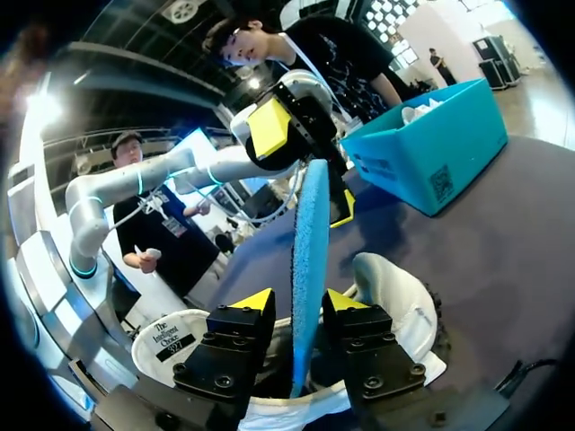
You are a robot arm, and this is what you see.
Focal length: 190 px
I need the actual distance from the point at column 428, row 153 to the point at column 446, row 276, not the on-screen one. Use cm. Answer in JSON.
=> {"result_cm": 16.0}
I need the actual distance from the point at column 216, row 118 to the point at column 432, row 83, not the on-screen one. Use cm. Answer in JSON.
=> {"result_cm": 788.9}
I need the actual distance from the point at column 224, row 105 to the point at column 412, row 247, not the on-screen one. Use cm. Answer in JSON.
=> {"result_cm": 731.8}
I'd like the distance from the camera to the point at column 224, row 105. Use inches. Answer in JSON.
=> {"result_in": 216.1}
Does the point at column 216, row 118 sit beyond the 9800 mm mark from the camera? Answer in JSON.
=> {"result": false}
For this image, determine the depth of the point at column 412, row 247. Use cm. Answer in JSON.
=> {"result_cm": 22.7}
